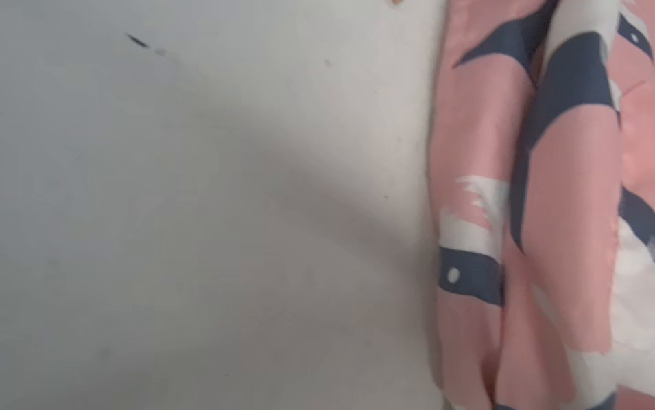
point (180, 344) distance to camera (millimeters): 134
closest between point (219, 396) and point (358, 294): point (219, 396)
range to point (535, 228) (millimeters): 140
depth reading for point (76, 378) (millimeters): 124
